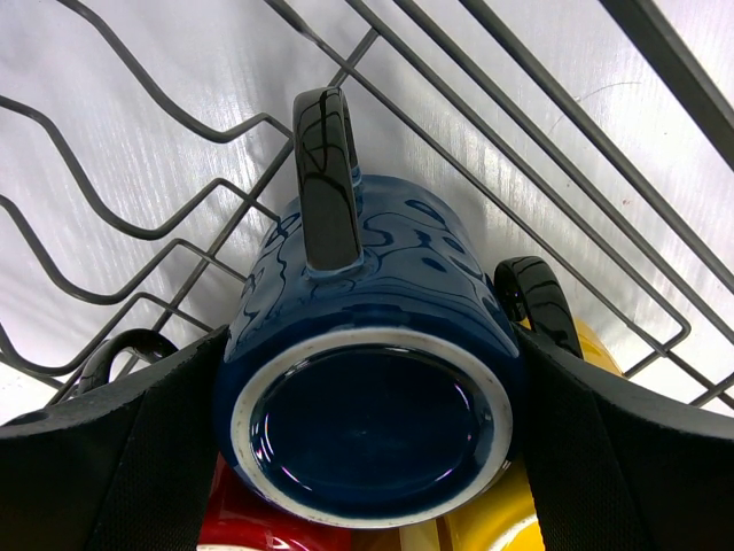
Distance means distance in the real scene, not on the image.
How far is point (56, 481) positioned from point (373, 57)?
160 mm

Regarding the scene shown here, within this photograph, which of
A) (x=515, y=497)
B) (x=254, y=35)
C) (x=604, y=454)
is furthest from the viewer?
(x=254, y=35)

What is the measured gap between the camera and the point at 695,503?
60mm

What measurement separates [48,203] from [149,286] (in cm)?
5.2

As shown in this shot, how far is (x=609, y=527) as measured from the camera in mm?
81

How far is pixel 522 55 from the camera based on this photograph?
0.172m

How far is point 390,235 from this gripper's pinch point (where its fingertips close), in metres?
0.043

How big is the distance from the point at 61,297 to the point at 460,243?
0.187 meters

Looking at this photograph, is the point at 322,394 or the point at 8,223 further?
the point at 8,223

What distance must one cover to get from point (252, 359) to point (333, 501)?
5.0cm

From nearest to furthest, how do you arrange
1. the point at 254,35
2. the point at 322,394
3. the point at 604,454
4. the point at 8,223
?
the point at 604,454, the point at 322,394, the point at 254,35, the point at 8,223

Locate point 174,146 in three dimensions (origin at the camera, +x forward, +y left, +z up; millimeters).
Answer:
(179, 80, 53)

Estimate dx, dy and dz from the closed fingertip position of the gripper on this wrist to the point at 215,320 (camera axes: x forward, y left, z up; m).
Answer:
(0.068, 0.075, -0.002)

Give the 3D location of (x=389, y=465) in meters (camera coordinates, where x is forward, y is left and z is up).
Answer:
(0.117, -0.004, -0.049)

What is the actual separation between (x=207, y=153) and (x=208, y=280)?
0.193 ft

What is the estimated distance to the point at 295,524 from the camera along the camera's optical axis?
134 mm

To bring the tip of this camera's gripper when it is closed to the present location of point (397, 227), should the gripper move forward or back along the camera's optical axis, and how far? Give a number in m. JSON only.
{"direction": "back", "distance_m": 0.025}

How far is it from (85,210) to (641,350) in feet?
0.922

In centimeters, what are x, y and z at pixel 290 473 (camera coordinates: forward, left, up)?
(11.6, 2.1, -5.1)

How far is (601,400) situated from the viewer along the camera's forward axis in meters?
0.084

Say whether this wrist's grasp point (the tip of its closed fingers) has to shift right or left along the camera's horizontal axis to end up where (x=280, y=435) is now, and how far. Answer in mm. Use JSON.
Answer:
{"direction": "left", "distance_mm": 21}

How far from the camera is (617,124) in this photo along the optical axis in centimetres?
18.6

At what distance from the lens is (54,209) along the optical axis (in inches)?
7.43

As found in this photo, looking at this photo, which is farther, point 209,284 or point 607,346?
point 607,346

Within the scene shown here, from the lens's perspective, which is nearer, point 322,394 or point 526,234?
point 322,394

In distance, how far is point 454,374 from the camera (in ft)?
0.332

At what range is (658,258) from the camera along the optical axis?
0.708 feet
